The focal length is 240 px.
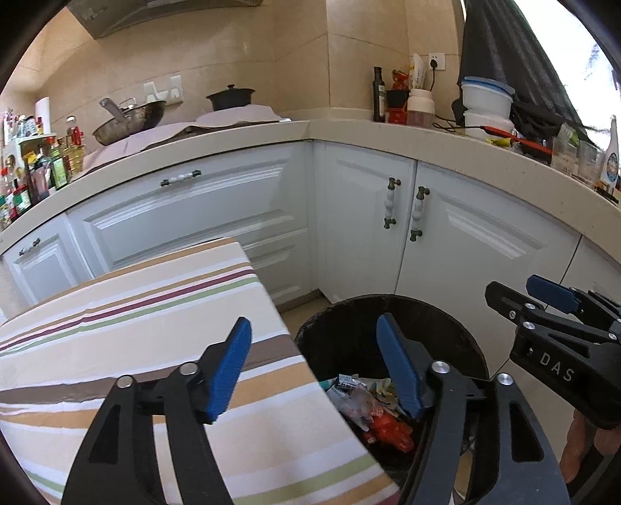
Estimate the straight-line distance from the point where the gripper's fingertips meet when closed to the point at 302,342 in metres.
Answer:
0.184

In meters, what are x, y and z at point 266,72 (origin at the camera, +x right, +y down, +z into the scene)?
(-0.238, -0.961, 0.918)

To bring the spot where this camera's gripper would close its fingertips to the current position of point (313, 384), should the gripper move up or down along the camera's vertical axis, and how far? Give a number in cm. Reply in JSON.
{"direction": "down", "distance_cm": 6.8}

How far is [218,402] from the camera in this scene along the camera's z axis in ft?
0.210

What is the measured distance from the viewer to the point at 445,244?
0.413 meters

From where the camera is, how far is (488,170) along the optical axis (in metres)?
0.262

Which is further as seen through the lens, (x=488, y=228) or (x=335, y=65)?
(x=335, y=65)

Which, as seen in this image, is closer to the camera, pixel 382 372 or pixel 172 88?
pixel 382 372

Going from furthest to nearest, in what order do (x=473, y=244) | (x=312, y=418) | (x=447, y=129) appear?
(x=447, y=129) > (x=473, y=244) > (x=312, y=418)

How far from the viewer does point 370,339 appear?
381 millimetres

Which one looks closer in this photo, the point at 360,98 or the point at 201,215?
the point at 201,215

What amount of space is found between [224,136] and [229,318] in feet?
1.690

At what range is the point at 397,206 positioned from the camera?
0.489 metres

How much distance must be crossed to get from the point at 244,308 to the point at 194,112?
108.4cm

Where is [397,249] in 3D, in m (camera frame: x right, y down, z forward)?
(0.199, -0.027, 0.540)

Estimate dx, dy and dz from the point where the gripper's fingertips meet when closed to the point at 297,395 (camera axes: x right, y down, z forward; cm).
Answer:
(-1.3, 7.4, 4.1)

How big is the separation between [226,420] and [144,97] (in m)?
1.179

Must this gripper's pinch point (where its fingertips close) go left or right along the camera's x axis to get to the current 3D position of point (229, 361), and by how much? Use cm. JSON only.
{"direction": "left", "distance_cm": 3.2}

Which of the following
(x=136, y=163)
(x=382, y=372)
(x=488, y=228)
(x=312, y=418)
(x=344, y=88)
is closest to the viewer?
(x=312, y=418)

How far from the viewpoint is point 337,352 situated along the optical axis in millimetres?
372

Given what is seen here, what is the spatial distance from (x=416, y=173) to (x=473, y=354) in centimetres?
34.6

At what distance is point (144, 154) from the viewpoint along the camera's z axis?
0.449 metres

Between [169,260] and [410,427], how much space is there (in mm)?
484

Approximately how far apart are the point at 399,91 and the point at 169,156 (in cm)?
83.1

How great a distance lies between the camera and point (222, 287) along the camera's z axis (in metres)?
0.289

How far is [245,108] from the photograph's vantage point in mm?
682

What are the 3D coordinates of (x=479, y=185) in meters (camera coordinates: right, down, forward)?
(0.272, -0.122, 0.306)
